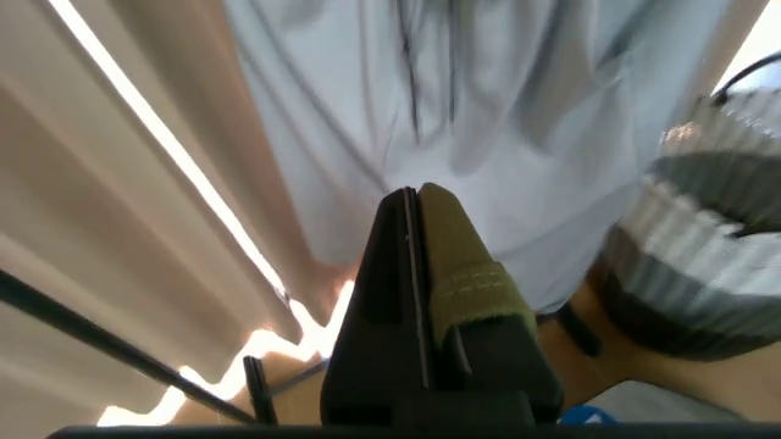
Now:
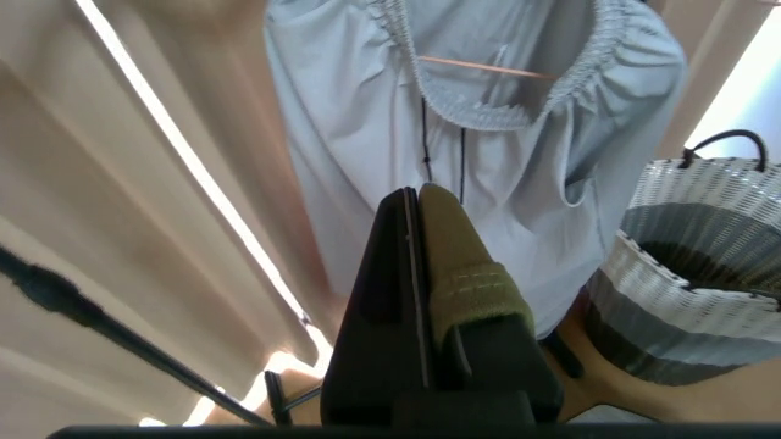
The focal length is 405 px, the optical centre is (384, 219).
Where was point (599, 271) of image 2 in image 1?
[619, 228]
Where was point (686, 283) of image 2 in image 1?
[732, 230]
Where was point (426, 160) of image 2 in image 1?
[405, 51]
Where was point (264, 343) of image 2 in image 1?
[240, 321]
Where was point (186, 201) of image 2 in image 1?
[113, 135]
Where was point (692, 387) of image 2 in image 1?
[727, 362]
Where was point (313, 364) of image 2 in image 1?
[297, 342]
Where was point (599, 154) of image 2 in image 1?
[646, 8]
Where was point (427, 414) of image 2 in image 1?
on the gripper
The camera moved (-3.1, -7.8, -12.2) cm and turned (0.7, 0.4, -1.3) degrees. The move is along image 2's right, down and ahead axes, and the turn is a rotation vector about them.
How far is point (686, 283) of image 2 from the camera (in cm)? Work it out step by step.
Same point in image 1: (732, 230)
Lens distortion: small
Without the rotation = (732, 230) rotated by (-0.7, -0.4, 1.3) degrees = (727, 243)
Shift in x = 727 - 686 = 41 px
Pixels from centre = 727 - 384 = 343 px
Depth = (focal length * move right - pixels from centre * move ahead) / shift = (405 * (-3.1) - 343 * (-12.2)) / 41 = (-1255.5 - (-4184.6)) / 41 = 2929.1 / 41 = 71.4 cm
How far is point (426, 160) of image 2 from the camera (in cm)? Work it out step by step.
Same point in image 1: (405, 51)
Lens distortion: small
Without the rotation = (405, 51) rotated by (-0.7, -0.4, 1.3) degrees = (406, 57)
Shift in y = 57 - 160 = -103 px
Pixels from centre = 57 - 219 = -162 px
Depth = (focal length * move down - pixels from centre * move ahead) / shift = (405 * (-7.8) - (-162) * (-12.2)) / (-103) = (-3159 - 1976.4) / (-103) = -5135.4 / (-103) = 49.9 cm
